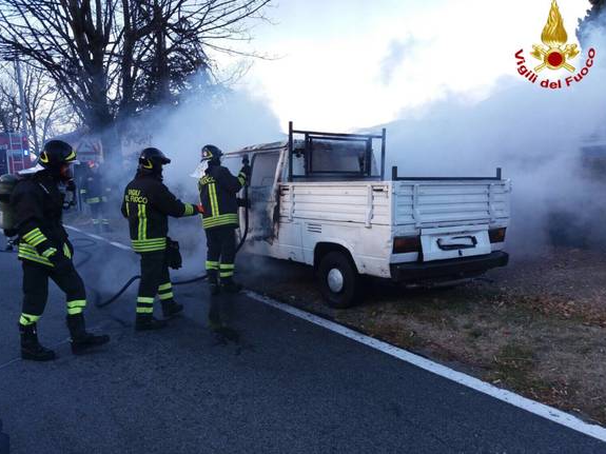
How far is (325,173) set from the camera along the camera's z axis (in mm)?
6281

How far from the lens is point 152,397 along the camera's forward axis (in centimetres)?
333

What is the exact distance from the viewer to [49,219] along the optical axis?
4068 mm

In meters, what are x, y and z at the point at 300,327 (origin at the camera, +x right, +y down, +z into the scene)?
(-0.02, 0.97, 4.68)

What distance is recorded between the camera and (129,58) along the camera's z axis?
11522 millimetres

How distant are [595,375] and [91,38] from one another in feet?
39.6

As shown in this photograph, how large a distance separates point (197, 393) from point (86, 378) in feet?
3.14

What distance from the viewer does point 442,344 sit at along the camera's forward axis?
4.12 metres

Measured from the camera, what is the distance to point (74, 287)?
165 inches

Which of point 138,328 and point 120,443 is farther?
point 138,328

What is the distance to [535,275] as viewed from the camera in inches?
237

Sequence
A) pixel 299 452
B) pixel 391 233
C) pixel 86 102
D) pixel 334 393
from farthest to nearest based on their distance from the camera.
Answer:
pixel 86 102
pixel 391 233
pixel 334 393
pixel 299 452

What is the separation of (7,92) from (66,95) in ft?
80.6

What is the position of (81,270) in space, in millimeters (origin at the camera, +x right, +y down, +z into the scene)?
(-3551, 694, 7723)

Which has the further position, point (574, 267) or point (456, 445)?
point (574, 267)

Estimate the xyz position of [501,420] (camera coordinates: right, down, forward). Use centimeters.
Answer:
(119, 116, 292)

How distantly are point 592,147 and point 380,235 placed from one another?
13.4ft

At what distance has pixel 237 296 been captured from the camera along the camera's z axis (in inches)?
229

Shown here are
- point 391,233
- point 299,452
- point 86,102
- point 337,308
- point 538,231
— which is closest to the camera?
point 299,452

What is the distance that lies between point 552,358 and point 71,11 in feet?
39.2

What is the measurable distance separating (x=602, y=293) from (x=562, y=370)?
2.08 metres

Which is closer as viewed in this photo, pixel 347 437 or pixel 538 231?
pixel 347 437

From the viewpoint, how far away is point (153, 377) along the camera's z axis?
12.0 ft
